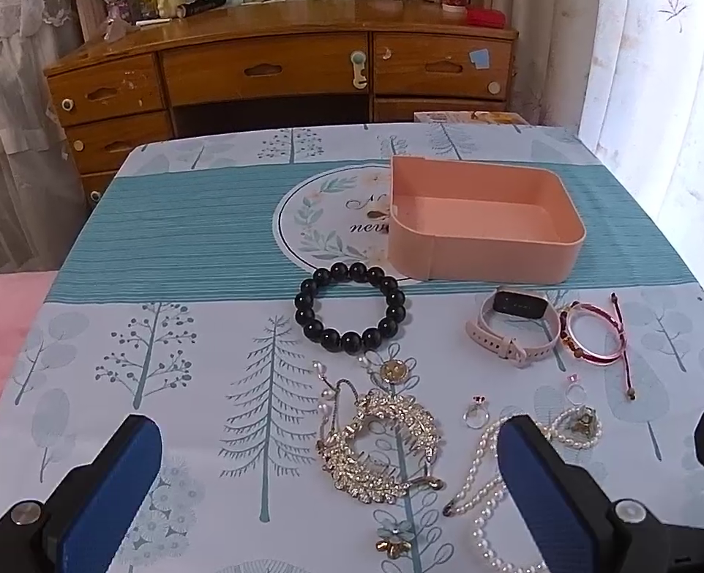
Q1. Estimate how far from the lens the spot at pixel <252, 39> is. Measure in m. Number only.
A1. 0.877

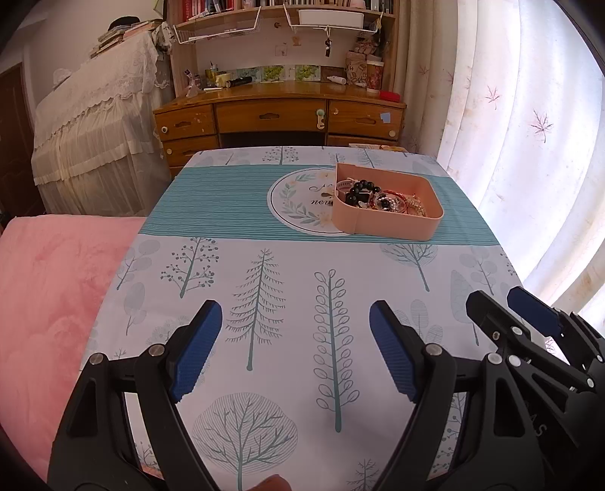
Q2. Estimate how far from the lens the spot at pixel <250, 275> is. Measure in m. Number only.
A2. 0.285

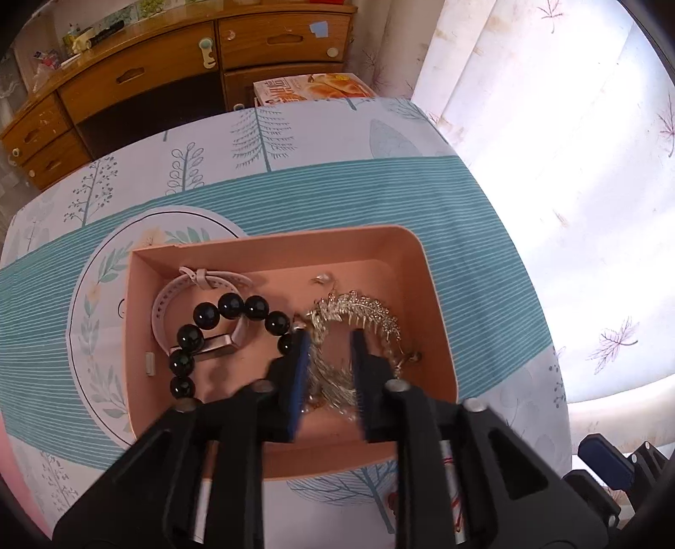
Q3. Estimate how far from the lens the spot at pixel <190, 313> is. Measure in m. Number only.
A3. 0.155

